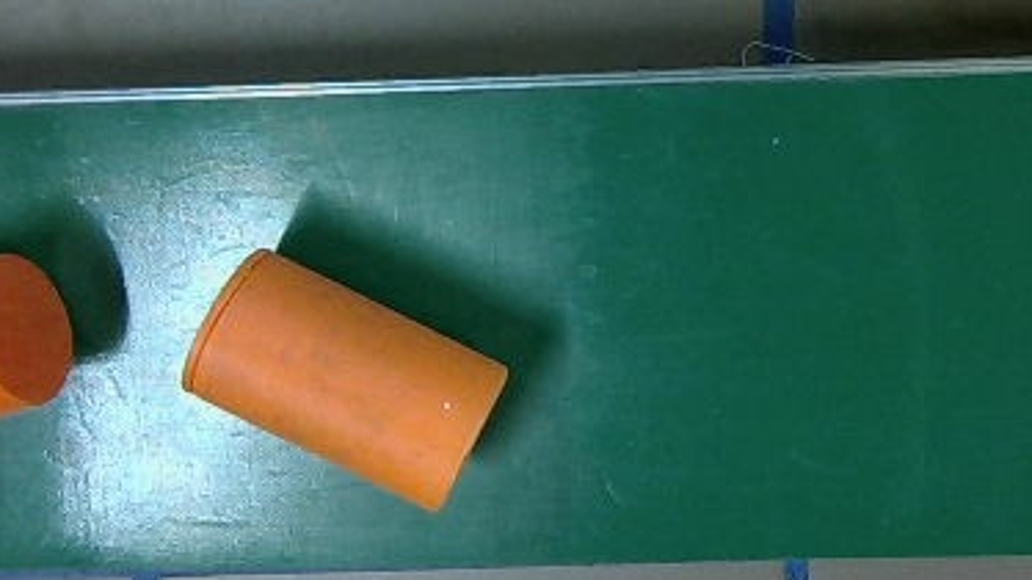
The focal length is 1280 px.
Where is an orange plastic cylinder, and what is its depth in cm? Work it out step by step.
Location: (299, 354)
Edge pixels: (211, 310), (472, 441)
Apparent span = sqrt((472 - 211)^2 + (441 - 310)^2) = 292 px
Real span ≈ 8.2 cm
Distance from the camera = focal length * real span / apparent span = 1280 * 8.2 / 292 = 35.9 cm
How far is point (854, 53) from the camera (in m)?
0.432
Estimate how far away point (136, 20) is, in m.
0.440
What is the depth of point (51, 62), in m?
0.445
